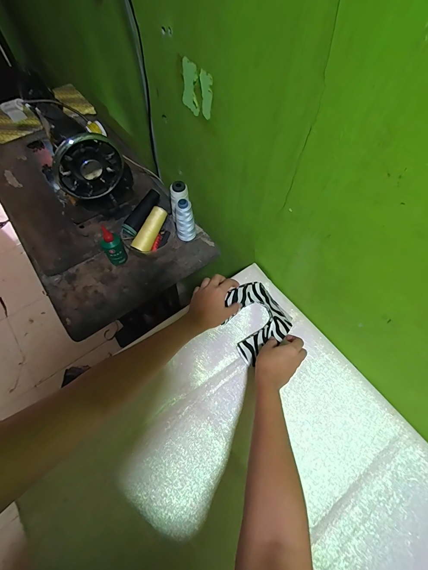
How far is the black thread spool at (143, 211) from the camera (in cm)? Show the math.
Edge pixels: (156, 190), (124, 236)
Actual span ~ 12.7 cm
Span in the image = sqrt((156 - 124)**2 + (236 - 190)**2) = 56 px
Focal length ~ 280 px
Depth = focal length * actual span / span in the image = 280 * 12.7 / 56 = 63.5 cm
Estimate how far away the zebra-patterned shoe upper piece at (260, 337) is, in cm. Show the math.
Edge pixels: (235, 287), (279, 343)
Actual span ~ 14.8 cm
Span in the image = sqrt((279 - 235)**2 + (343 - 287)**2) = 71 px
Depth = focal length * actual span / span in the image = 280 * 14.8 / 71 = 58.4 cm
